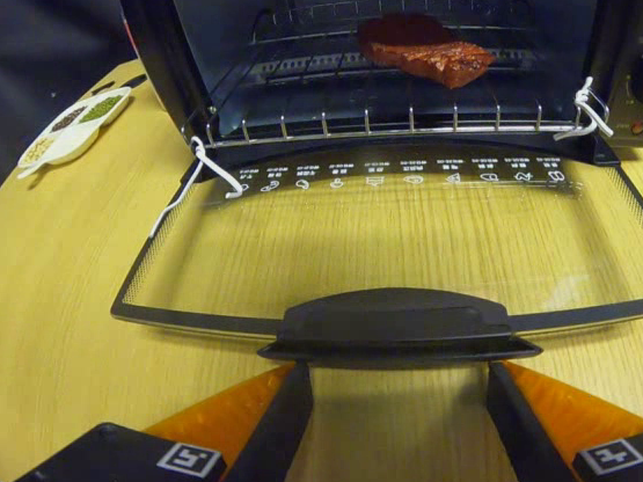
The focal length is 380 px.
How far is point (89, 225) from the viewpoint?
0.894ft

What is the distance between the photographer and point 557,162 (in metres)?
0.215

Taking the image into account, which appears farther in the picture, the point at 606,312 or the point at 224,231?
the point at 224,231

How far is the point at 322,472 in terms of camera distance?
13.1cm

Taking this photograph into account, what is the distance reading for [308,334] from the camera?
0.147 m

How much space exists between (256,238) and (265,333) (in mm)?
74

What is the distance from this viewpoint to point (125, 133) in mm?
366

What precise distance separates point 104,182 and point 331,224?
0.234 metres

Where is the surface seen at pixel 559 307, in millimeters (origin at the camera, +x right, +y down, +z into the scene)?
(111, 39, 153)

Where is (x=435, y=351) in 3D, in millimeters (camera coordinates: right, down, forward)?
(42, 50, 136)

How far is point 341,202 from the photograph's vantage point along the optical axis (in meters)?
0.229

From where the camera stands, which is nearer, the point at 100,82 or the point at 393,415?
the point at 393,415

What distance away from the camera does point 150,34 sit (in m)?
0.172

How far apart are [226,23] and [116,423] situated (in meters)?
0.298

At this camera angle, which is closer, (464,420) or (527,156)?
(464,420)

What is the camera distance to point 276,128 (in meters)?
0.245

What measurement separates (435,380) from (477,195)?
5.03 inches

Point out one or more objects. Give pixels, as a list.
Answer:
- black toaster oven (410, 15)
- pale wooden table (28, 363)
- wire rack (375, 90)
